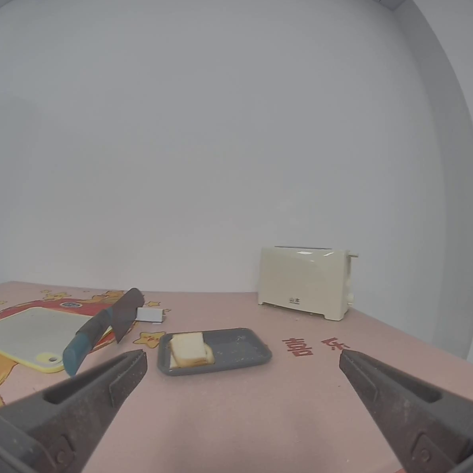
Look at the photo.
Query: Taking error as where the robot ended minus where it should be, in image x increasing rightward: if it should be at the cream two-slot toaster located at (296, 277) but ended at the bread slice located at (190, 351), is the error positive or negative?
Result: Negative.
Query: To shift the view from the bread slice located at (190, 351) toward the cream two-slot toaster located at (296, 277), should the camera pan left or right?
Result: Right.
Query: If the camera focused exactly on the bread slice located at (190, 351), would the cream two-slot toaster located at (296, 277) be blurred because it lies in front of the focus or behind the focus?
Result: Behind the focus.
